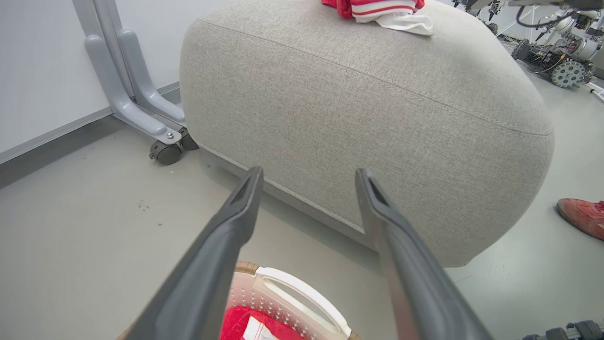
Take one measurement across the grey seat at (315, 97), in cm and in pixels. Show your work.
Physical size: about 50.4 cm
Edge pixels: (180, 58), (549, 165)
Apparent size = sqrt((549 - 180)^2 + (165 - 58)^2) = 384 px
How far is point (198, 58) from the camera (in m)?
0.336
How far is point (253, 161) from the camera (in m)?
0.380
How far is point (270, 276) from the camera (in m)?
0.242
